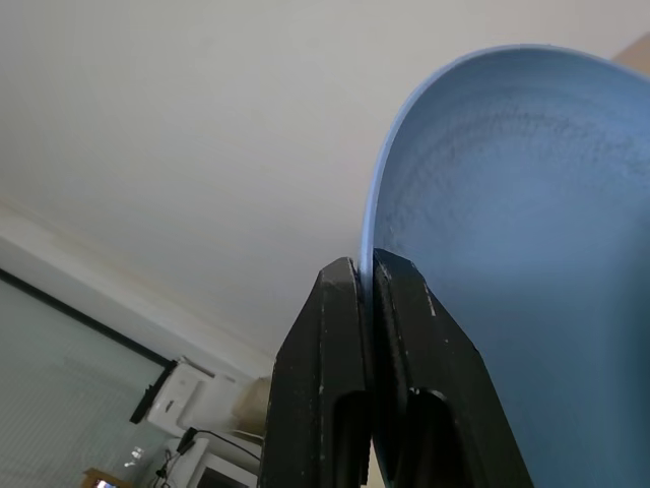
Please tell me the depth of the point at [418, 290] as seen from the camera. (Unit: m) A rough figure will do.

0.07m.

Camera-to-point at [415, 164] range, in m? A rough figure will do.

0.12m.

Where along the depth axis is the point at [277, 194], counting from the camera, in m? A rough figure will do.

0.88m.

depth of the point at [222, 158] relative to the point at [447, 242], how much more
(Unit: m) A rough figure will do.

0.72m.

